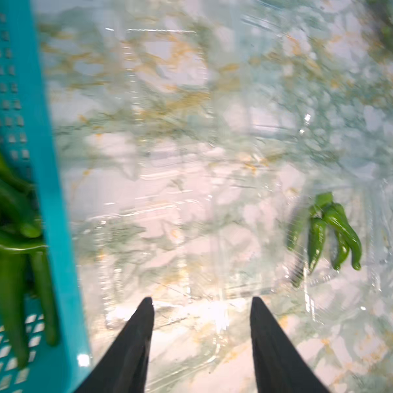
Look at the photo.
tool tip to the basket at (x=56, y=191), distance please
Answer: roughly 110 mm
